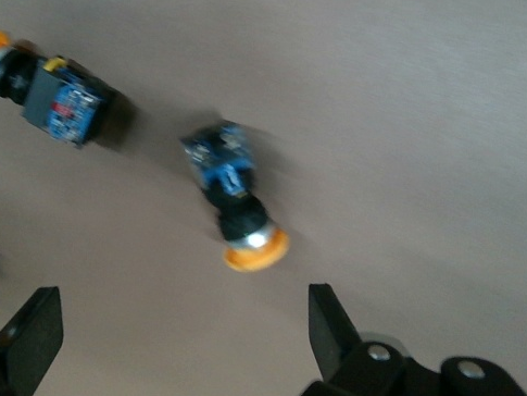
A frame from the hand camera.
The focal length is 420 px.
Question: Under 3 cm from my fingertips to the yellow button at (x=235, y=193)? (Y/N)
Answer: N

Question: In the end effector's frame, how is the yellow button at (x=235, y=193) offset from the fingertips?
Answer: right 2.3 cm / up 2.6 cm / forward 5.7 cm

